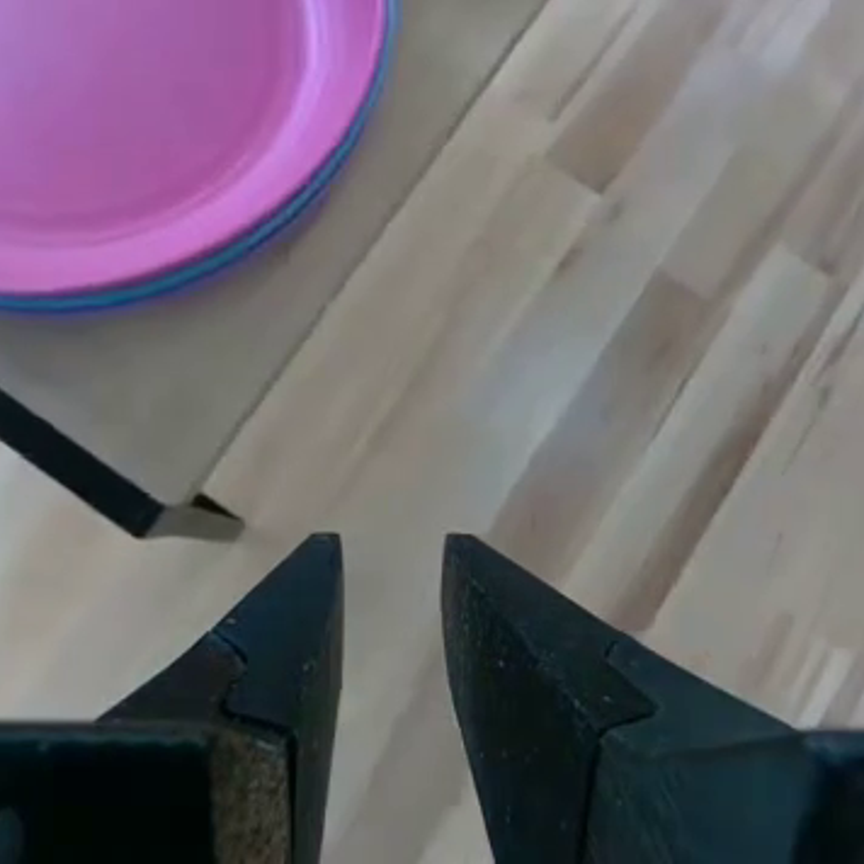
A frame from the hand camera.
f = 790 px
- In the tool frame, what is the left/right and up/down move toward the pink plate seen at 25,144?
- The in-plane displacement from the gripper axis to the pink plate seen at 25,144 amounts to 0.10 meters to the left and 0.06 meters up.
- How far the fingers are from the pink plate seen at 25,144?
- The fingertips are 0.19 meters from the pink plate seen at 25,144.
